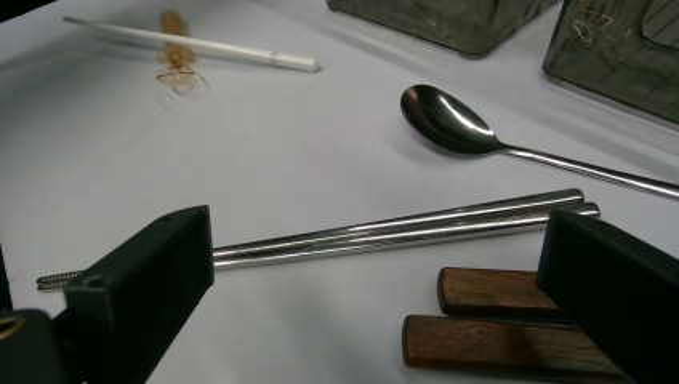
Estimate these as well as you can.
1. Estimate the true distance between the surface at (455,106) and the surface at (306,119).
roughly 3.3 in
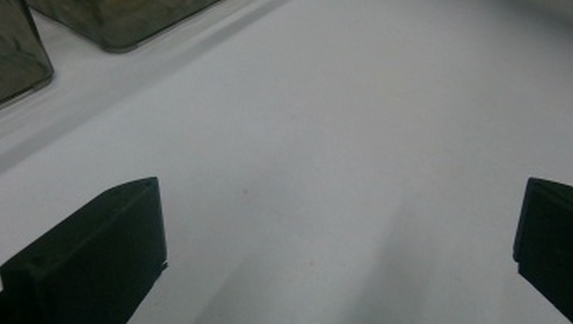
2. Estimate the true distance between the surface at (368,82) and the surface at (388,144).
roughly 1.9 in
